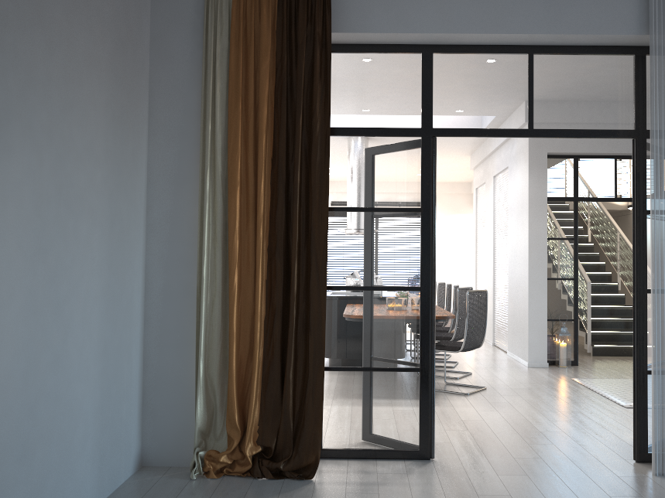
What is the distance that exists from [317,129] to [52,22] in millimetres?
1615

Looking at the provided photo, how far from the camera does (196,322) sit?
13.8ft

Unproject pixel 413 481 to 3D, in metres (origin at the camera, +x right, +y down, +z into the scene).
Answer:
(0.47, 1.35, 3.97)

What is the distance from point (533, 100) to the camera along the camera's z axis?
4.44 meters

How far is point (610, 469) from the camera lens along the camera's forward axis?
13.8 ft

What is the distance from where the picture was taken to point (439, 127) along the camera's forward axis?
446 centimetres

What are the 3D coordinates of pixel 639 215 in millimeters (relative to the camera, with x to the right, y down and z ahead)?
(1987, -218, 4381)

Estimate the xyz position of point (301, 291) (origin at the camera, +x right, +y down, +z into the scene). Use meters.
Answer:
(-0.19, 0.25, 4.14)

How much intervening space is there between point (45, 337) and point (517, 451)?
3135 mm

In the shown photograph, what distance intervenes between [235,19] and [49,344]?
2.31 m

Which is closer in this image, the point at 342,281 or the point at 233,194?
the point at 233,194

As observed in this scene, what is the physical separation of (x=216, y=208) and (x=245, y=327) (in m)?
0.75

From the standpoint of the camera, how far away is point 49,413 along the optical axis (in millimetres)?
3022

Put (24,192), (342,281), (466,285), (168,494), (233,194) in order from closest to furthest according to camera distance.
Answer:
1. (24,192)
2. (168,494)
3. (233,194)
4. (342,281)
5. (466,285)

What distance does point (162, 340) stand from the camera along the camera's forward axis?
14.1 feet

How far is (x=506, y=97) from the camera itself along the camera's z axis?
4.45 m

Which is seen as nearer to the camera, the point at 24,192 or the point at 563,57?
the point at 24,192

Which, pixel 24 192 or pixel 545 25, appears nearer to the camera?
pixel 24 192

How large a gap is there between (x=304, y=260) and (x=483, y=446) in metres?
1.88

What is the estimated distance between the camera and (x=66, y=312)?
3.17 metres

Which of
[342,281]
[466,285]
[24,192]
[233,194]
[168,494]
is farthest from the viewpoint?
[466,285]

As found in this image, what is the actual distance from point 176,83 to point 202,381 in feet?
6.08

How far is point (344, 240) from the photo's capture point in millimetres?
4472
